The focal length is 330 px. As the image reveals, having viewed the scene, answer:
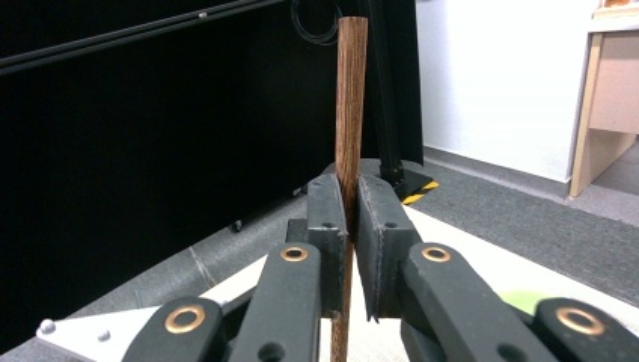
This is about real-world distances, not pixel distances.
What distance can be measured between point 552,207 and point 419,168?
2.255 ft

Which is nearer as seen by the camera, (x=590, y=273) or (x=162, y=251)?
(x=590, y=273)

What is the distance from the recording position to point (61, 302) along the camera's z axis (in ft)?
4.175

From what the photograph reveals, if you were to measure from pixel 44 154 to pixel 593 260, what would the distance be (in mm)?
1866

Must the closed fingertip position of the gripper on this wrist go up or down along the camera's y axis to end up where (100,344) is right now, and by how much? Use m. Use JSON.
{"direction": "down", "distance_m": 0.078}

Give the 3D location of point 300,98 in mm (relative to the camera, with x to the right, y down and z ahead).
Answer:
(-86, -387, 1552)

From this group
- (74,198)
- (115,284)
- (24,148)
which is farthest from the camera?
(115,284)

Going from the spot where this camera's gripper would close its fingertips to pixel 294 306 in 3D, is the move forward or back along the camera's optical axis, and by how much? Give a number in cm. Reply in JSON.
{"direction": "back", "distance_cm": 5.7}

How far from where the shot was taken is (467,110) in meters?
1.626

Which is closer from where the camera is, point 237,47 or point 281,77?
point 237,47

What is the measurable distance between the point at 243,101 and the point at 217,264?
73.2cm

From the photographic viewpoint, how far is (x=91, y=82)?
42.52 inches

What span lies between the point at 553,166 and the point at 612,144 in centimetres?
29.6

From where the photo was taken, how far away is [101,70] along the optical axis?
1.086 m

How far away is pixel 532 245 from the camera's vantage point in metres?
1.213

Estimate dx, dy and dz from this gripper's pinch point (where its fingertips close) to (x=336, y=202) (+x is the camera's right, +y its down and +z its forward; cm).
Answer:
(-0.4, 0.0, -2.3)

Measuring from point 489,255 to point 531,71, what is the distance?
44.99 inches

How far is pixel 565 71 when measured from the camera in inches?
47.13

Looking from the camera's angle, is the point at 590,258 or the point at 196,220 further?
the point at 196,220

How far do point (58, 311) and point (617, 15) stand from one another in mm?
2222

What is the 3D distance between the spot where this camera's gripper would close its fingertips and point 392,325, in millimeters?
377

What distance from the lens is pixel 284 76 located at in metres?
1.462

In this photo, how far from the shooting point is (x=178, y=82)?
123.4cm

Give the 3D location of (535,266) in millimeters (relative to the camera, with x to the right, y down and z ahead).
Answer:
(303, 120, 454)

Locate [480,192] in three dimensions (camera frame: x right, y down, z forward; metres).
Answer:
(0.771, 0.057, 1.561)

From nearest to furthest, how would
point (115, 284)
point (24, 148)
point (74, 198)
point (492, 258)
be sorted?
point (492, 258) → point (24, 148) → point (74, 198) → point (115, 284)

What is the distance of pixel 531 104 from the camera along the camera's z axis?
1354 millimetres
